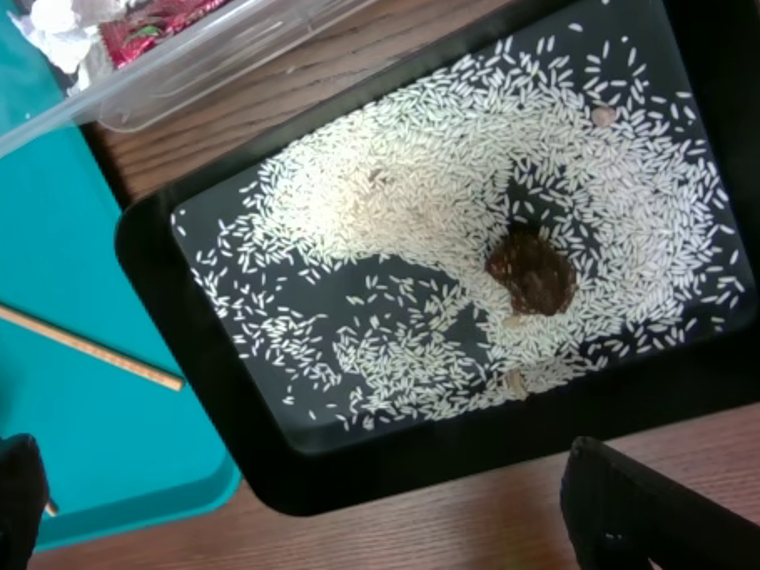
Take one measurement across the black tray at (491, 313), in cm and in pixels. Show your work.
Physical size ≈ 20.0 cm
Edge pixels: (416, 54), (533, 457)
Apparent size = sqrt((533 - 416)^2 + (457 - 54)^2) = 420 px
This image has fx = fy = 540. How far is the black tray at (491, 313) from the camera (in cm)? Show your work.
Distance = focal length * physical size / apparent size = 540 * 20.0 / 420 = 25.7 cm
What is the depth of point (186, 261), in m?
0.299
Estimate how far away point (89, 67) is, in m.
0.243
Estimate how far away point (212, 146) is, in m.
0.280
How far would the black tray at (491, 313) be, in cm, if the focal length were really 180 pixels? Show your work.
Distance = focal length * physical size / apparent size = 180 * 20.0 / 420 = 8.6 cm
